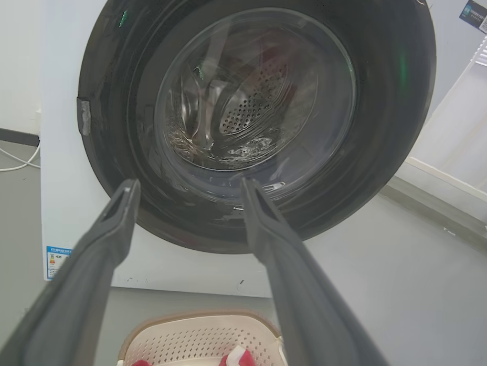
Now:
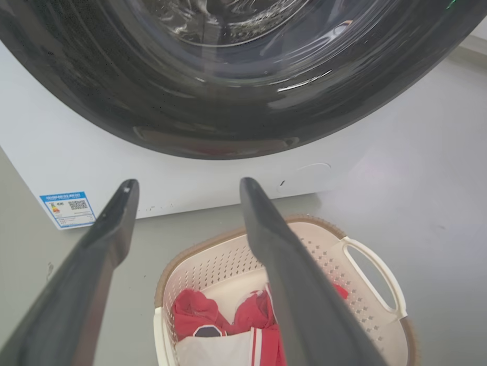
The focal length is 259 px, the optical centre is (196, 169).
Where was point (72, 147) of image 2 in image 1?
[89, 215]
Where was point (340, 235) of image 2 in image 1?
[277, 334]
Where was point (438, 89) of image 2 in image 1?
[390, 230]
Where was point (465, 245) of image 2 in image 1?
out of view
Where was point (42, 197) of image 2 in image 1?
[48, 248]
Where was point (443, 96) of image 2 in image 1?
[393, 236]
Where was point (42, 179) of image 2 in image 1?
[55, 232]
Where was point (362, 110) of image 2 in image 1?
[300, 236]
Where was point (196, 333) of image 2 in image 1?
out of view
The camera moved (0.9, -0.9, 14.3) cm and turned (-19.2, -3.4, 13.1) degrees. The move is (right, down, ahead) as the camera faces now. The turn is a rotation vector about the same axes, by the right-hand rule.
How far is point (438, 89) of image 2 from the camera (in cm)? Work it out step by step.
Match in image 1: (390, 230)
Lens distortion: too large to triangulate
Estimated depth ~ 103.8 cm
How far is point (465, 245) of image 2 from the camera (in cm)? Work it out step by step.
Match in image 1: out of view, so can't triangulate
Estimated depth ~ 58.0 cm
